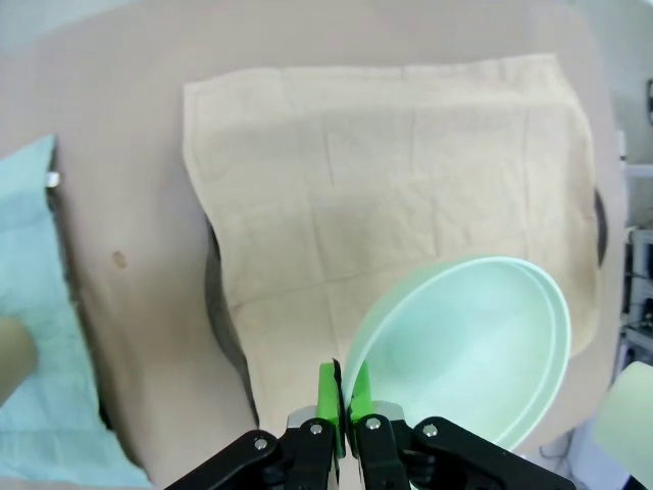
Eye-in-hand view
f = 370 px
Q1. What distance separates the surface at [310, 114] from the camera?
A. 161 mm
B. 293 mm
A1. B

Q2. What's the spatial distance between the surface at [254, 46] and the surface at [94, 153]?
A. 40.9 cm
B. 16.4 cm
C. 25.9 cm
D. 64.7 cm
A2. B

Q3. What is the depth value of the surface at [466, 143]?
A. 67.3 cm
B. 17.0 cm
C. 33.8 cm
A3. C

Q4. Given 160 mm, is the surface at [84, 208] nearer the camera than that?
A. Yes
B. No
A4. B

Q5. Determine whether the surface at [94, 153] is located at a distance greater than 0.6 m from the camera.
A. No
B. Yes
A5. A

